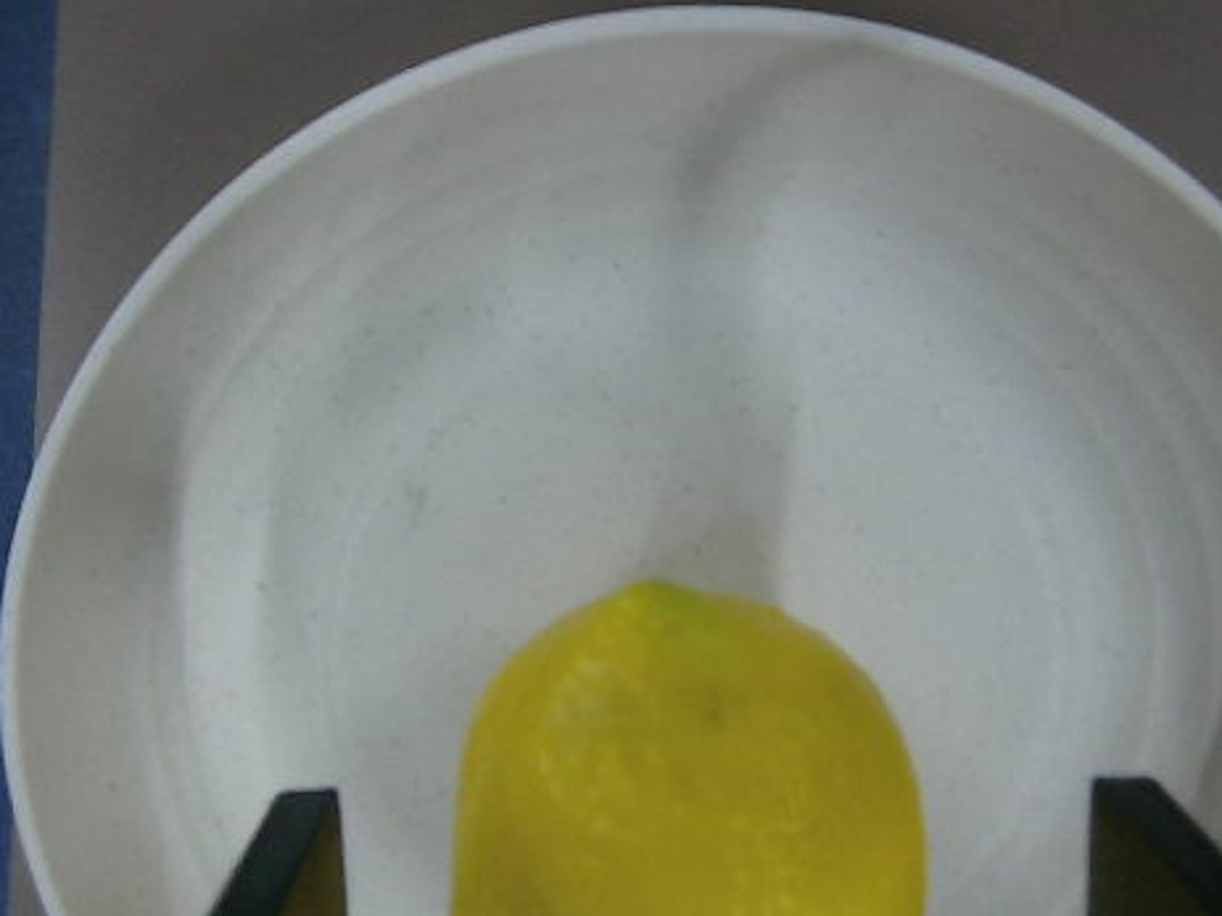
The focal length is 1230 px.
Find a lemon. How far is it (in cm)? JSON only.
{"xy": [692, 819], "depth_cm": 13.6}
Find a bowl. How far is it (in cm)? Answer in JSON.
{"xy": [808, 315], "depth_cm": 18.3}
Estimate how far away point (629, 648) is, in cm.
14.8
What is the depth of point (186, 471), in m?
0.182
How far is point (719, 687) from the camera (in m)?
0.143
